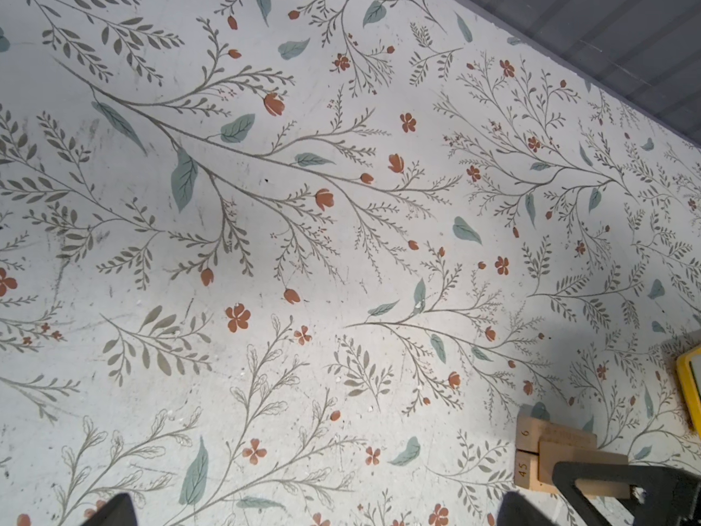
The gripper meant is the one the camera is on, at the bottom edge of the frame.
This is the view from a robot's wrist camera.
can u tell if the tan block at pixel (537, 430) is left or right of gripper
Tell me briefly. Easy: right.
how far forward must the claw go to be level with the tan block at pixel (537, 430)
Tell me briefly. 0.156 metres or so.
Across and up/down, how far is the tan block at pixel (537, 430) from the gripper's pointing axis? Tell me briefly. The gripper should go 0.180 metres right and 0.127 metres down.
